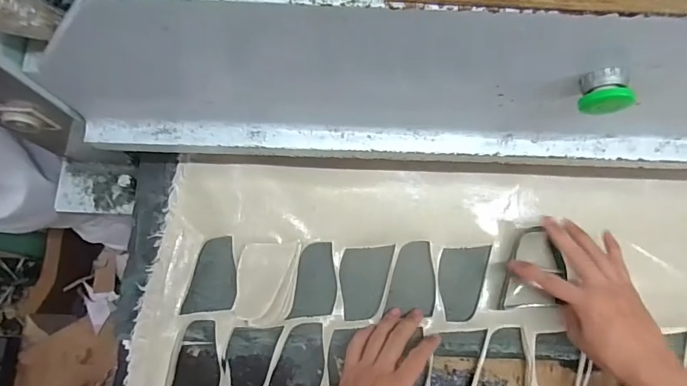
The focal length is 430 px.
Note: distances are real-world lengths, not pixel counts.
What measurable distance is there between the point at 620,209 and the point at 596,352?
0.705 feet

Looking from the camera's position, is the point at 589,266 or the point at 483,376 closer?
the point at 589,266

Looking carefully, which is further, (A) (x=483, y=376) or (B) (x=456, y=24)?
(B) (x=456, y=24)

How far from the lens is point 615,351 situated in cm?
41.2

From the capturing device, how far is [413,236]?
1.726 feet

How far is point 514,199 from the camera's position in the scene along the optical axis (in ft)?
1.768

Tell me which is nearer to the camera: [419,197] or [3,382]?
[419,197]

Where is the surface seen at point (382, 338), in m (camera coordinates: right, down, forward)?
(0.043, 0.161, 0.478)

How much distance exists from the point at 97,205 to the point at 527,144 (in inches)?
21.67

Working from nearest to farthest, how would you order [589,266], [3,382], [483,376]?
[589,266] < [483,376] < [3,382]

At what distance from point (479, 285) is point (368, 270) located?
0.445ft

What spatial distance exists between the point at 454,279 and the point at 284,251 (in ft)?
0.681

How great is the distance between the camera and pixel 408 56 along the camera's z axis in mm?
596

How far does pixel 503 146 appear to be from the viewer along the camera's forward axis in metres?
0.454

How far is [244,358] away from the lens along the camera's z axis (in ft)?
1.714

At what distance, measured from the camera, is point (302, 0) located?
0.269m

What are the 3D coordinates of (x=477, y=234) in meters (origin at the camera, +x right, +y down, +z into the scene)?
(0.165, 0.051, 0.529)

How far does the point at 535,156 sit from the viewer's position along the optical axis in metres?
0.451

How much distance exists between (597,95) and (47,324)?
1.790m

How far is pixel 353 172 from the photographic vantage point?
1.790 ft

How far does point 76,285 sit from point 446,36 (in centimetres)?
150.7

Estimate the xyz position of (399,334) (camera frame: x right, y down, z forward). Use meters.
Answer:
(0.062, 0.157, 0.477)

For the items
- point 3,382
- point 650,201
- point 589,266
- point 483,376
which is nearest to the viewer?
point 589,266
